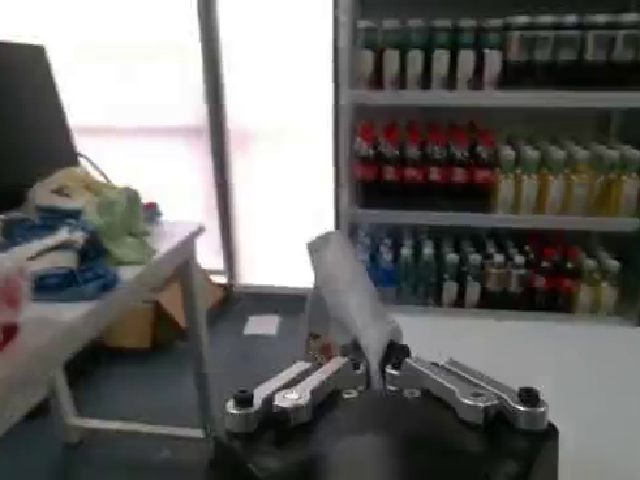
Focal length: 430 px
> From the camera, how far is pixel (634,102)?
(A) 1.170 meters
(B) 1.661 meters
A
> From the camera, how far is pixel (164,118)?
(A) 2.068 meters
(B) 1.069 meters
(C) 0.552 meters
A
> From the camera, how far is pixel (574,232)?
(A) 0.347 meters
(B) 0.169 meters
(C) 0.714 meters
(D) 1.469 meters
D
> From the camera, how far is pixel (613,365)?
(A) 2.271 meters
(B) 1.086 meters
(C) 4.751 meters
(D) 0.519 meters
D
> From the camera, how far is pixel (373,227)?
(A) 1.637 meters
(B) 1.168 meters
A
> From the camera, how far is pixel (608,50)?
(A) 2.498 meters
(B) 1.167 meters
B
